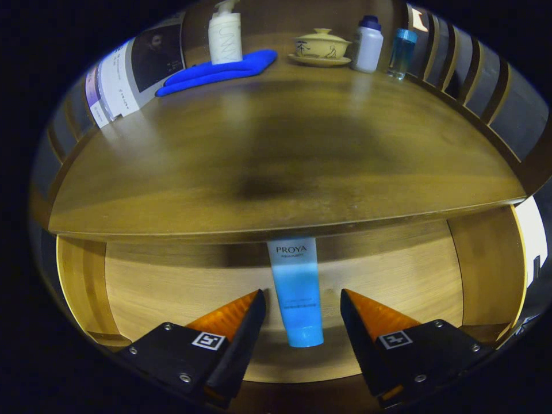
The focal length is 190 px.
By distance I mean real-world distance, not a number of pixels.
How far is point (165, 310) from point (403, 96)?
1.186 ft

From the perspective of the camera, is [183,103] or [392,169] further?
[183,103]

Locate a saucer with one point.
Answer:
(321, 61)

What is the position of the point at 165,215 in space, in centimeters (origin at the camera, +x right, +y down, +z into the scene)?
(-4.8, 0.4, 7.2)

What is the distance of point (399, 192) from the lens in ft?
0.222

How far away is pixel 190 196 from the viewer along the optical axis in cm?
7.5

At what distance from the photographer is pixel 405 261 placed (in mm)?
153

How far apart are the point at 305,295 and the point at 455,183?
12.8cm

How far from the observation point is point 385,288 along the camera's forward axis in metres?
0.143

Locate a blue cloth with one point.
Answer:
(218, 72)

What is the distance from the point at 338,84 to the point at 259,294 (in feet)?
0.747

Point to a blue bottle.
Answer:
(402, 53)

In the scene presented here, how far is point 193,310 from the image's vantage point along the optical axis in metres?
0.147

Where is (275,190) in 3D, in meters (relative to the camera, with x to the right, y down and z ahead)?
(0.000, -0.008, 0.073)

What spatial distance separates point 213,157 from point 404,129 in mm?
119

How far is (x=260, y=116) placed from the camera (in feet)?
0.341

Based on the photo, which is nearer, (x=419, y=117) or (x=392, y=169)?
(x=392, y=169)

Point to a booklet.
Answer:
[123, 77]

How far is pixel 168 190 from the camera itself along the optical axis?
7.9 cm

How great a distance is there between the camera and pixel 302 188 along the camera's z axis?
7.2 centimetres

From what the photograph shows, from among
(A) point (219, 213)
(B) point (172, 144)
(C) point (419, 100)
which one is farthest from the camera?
(C) point (419, 100)

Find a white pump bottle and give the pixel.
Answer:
(225, 35)

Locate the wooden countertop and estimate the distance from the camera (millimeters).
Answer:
(284,155), 83 millimeters
